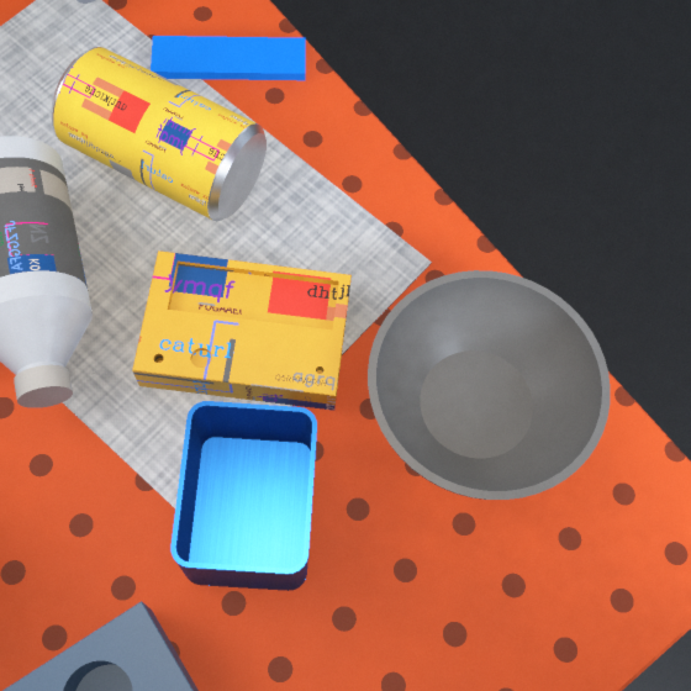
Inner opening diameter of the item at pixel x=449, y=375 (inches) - 5 in
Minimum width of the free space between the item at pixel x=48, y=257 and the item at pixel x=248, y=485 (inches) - 3 in
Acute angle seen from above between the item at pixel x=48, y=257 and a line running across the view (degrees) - 74°
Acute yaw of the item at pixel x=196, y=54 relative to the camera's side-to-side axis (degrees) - 1°
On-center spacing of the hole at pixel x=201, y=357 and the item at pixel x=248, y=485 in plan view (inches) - 3 in
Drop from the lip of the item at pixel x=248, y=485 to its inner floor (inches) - 2 in
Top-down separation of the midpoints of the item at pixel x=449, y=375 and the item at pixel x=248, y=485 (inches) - 6 in
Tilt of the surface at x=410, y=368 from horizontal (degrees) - 46°
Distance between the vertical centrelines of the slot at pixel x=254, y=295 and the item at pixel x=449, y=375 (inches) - 6 in
